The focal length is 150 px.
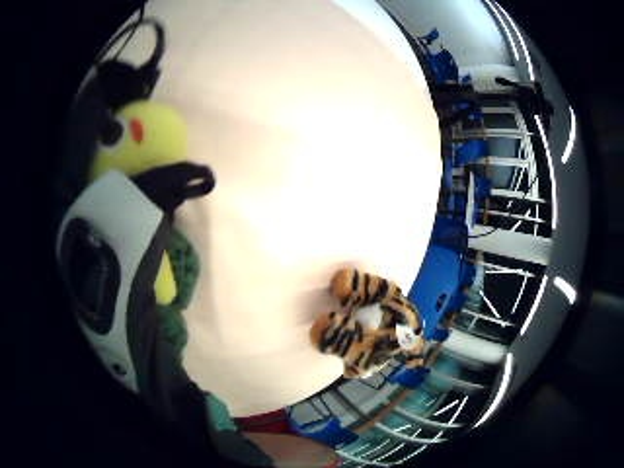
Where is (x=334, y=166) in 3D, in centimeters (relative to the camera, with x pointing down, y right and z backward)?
(-4.2, 1.3, -10.0)

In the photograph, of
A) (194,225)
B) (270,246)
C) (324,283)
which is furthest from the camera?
(324,283)

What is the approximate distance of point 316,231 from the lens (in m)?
0.107

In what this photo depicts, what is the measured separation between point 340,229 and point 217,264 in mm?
91

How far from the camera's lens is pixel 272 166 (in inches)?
3.06

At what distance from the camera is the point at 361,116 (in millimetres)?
102

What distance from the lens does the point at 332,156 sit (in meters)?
0.097

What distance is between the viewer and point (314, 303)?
125 mm

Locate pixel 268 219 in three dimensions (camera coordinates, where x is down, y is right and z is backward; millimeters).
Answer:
(-4, -29, -85)

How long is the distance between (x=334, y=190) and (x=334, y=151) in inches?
1.11

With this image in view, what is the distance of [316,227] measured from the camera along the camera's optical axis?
0.106m

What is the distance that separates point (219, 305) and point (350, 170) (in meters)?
0.136

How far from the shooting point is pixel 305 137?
3.27 inches

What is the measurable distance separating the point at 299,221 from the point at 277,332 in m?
0.104

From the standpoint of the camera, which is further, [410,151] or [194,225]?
[410,151]

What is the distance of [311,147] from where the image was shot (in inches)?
3.43

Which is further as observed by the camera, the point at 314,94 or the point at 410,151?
the point at 410,151

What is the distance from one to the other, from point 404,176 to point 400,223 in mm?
61

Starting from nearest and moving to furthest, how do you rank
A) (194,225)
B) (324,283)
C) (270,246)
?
(194,225) → (270,246) → (324,283)

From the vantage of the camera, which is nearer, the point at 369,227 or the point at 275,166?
the point at 275,166

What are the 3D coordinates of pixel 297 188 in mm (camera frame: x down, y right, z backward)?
(-23, -12, -90)

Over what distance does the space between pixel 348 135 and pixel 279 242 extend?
0.093 m

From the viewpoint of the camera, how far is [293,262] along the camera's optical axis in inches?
4.04
